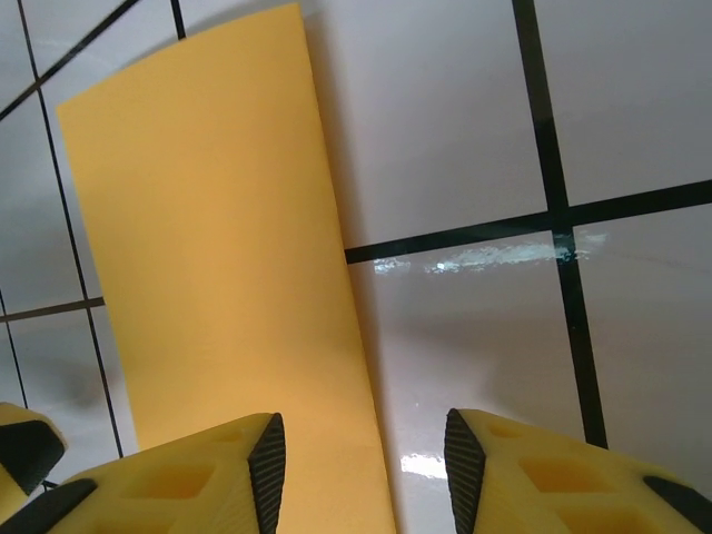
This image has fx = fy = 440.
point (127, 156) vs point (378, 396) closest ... Point (378, 396)
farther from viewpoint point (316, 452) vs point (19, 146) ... Point (19, 146)
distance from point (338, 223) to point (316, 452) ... 0.068 m
